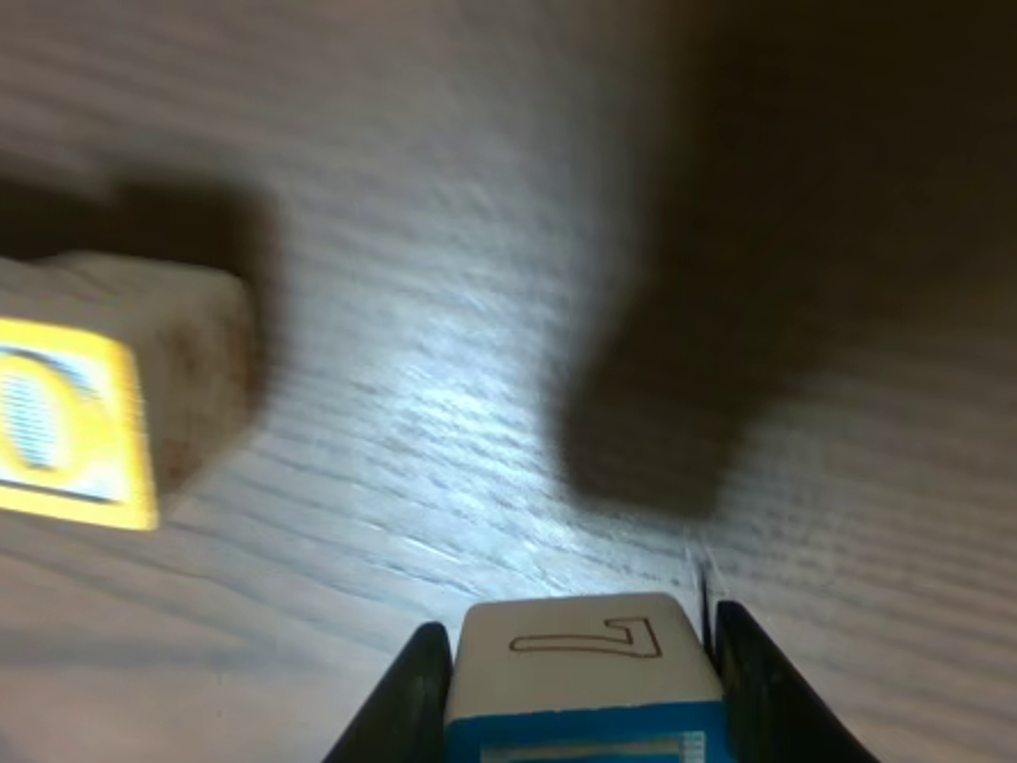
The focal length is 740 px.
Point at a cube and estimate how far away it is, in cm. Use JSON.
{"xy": [586, 711], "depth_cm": 7.5}
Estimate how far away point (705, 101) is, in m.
0.096
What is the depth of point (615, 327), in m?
0.111
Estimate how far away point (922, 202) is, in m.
0.098
